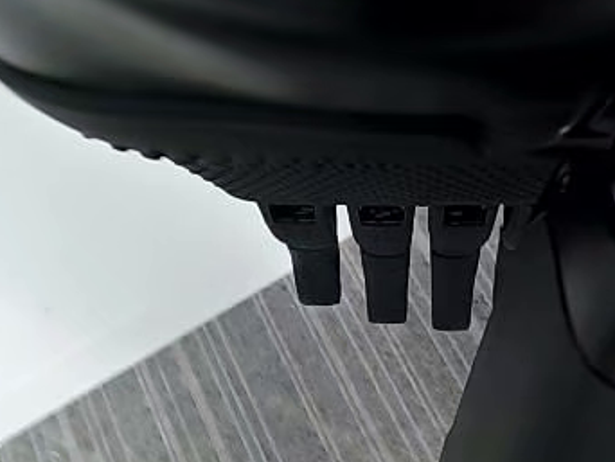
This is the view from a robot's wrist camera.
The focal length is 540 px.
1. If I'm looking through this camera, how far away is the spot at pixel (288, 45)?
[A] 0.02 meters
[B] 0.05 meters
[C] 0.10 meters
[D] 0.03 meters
[B] 0.05 meters
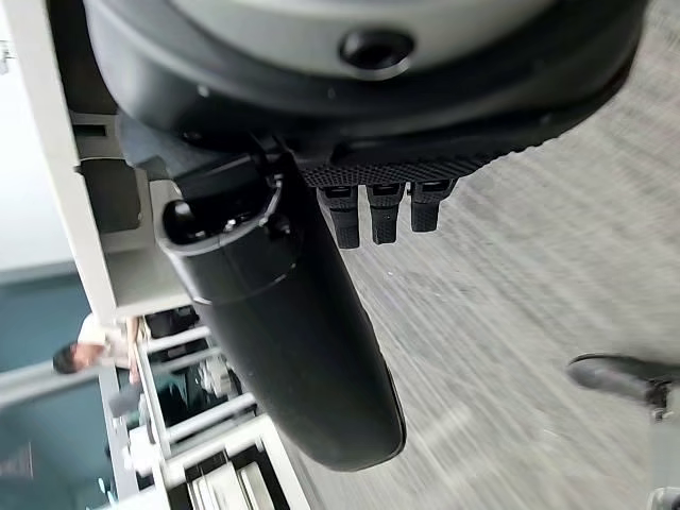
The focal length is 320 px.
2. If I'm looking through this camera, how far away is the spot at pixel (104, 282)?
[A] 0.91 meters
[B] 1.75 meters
[A] 0.91 meters
